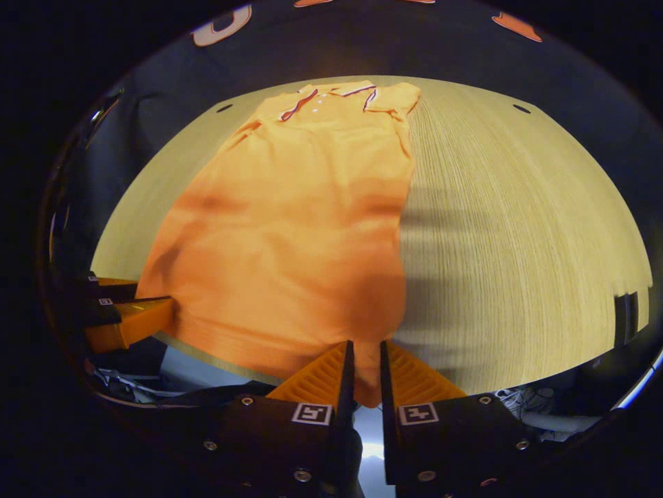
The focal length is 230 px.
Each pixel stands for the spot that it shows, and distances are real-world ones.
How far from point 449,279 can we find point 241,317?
0.16 meters

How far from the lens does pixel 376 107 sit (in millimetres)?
277

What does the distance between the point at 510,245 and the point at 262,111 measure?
0.47 meters

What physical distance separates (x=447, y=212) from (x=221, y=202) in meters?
0.23

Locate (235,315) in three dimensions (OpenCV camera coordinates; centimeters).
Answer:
(-7.8, 5.8, 15.7)

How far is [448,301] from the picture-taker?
0.447 ft

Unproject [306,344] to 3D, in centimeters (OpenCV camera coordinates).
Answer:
(-1.9, 7.5, 14.0)

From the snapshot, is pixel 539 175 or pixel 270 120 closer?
pixel 539 175

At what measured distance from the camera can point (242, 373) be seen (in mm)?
141

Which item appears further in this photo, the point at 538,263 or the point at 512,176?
the point at 512,176

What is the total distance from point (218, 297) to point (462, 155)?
11.88 inches

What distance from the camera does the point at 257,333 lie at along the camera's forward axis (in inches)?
5.84

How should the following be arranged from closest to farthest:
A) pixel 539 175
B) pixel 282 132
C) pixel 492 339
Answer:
pixel 492 339 → pixel 539 175 → pixel 282 132

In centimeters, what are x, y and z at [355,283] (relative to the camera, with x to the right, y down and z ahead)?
(1.7, 2.8, 15.5)

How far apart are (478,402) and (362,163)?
234mm

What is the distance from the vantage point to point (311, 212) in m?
0.19

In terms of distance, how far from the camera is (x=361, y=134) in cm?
23.9

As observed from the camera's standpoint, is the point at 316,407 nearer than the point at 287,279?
Yes

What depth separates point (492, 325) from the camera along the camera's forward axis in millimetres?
119

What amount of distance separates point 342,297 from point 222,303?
101 mm

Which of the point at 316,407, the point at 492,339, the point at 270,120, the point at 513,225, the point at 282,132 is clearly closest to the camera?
the point at 316,407

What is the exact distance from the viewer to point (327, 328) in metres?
0.14

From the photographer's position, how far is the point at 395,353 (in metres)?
0.11
